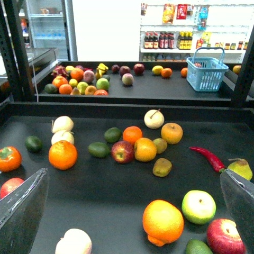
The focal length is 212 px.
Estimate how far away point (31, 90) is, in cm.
107.9
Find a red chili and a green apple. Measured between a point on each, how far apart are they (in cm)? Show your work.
Red chili: at (215, 162), depth ≈ 71.9 cm
Green apple: at (199, 206), depth ≈ 52.9 cm
Difference in the image plane ≈ 15.5 cm
Depth difference = 71.9 - 52.9 = 19.0 cm
Total distance = √(difference in the image plane² + depth difference²) = √(15.5² + 19.0²) = 24.5 cm
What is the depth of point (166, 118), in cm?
102.3
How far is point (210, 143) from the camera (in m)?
0.852
